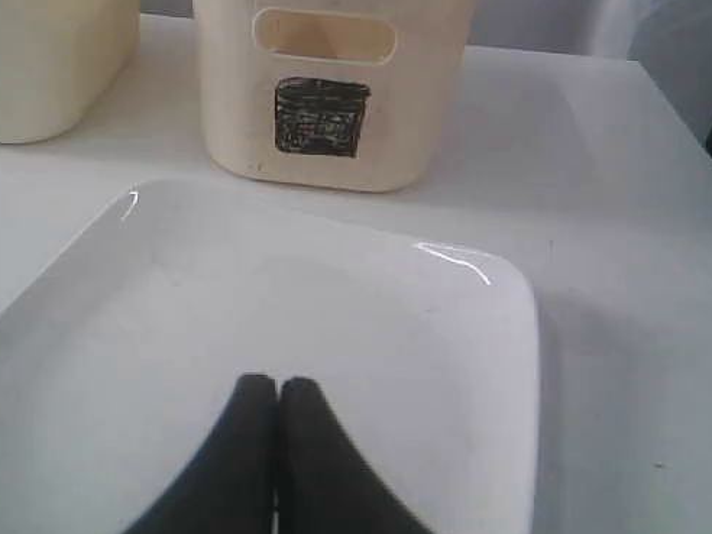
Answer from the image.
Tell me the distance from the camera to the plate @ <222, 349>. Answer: 355 millimetres
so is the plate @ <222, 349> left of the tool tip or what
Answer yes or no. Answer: Yes
